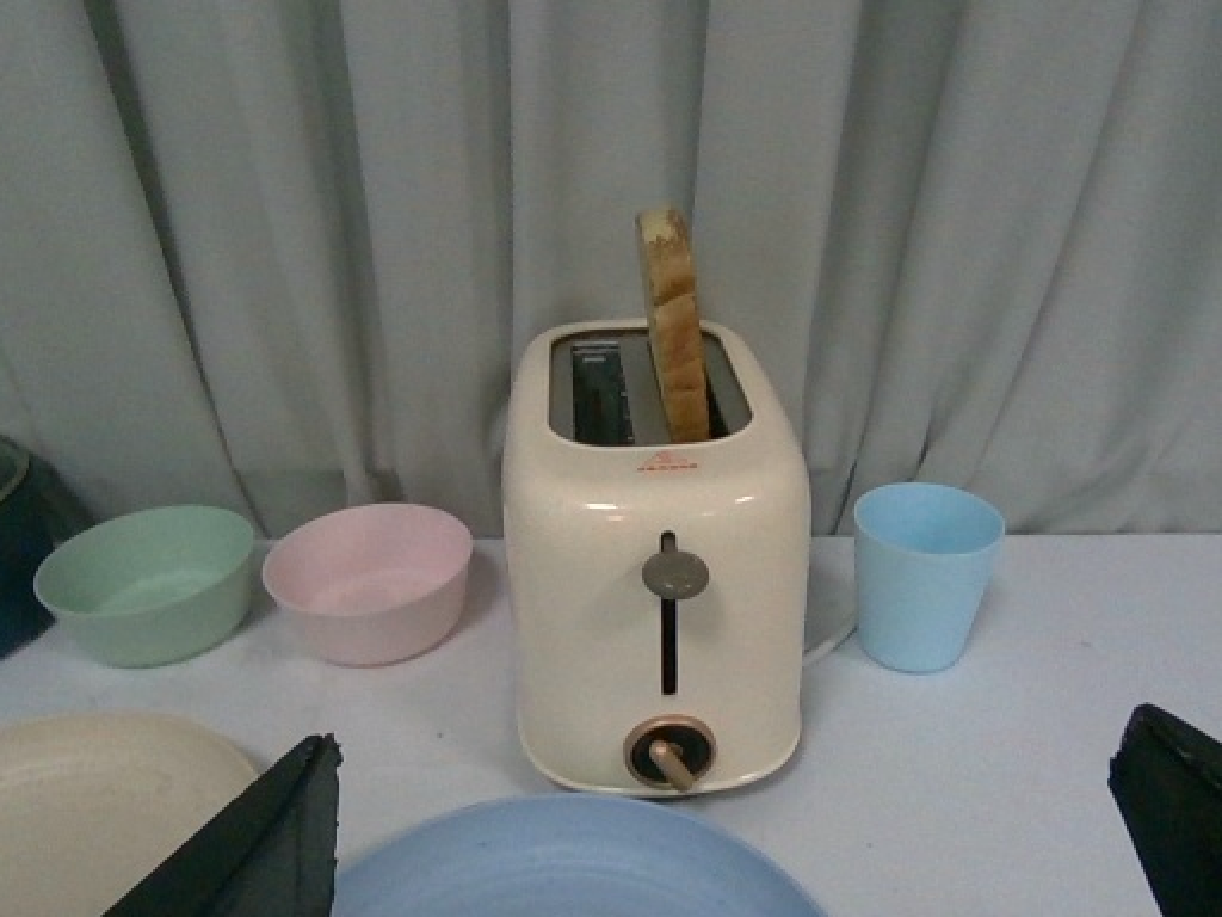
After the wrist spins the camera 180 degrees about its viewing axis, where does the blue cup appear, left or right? Left.
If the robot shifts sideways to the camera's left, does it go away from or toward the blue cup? Away from.
